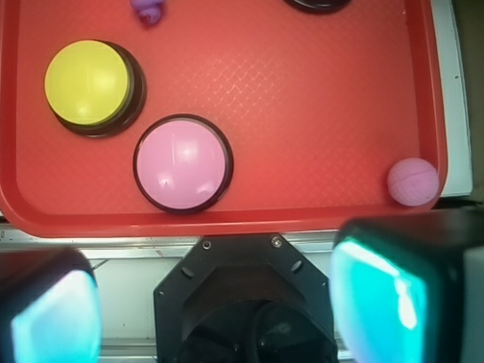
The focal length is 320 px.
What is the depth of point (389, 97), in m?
0.311
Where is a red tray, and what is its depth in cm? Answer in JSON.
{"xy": [215, 52], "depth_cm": 31.1}
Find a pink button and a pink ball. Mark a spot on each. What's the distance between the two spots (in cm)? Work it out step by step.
Pink button: at (183, 164), depth: about 26.4 cm
Pink ball: at (413, 181), depth: about 27.0 cm
Gap across the image: about 20.0 cm
Depth gap = 27.0 - 26.4 = 0.6 cm
Straight-line distance = sqrt(gap across the image^2 + depth gap^2) = sqrt(20.0^2 + 0.6^2) = 20.0 cm
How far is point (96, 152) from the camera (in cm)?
30.8
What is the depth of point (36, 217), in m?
0.296
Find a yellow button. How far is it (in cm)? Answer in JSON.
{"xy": [89, 84], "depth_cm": 27.5}
